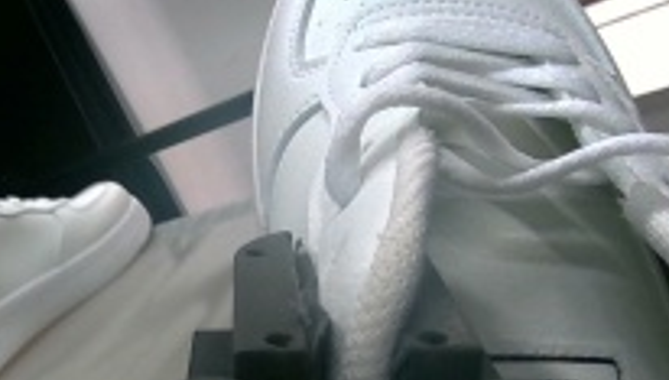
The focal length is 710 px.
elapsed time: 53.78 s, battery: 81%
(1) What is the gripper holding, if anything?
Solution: It seems to have a thick white lace or cord between its jaws.
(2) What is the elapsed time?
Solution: The elapsed time is 53.78 s.
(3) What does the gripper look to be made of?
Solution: Black plastic or metal.
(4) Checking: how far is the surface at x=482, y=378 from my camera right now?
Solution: 8.1cm.
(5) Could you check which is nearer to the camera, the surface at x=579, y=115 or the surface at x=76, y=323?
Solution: The surface at x=579, y=115.
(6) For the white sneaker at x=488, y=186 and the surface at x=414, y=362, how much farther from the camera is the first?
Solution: 3.9cm.
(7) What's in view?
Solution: Two white shoes, white laces, a dark gripper and a greyish surface are in view.
